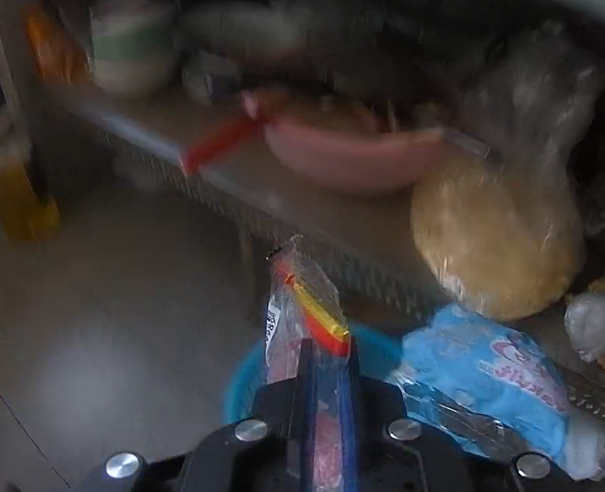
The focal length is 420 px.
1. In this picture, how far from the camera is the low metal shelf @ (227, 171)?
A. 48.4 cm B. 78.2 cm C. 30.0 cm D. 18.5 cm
A.
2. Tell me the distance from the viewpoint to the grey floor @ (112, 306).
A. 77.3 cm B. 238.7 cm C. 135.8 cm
A.
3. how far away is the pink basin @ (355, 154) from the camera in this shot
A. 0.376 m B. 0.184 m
A.
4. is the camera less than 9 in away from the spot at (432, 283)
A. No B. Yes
A.
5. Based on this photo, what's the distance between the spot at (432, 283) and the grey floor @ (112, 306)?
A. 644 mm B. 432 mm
A.
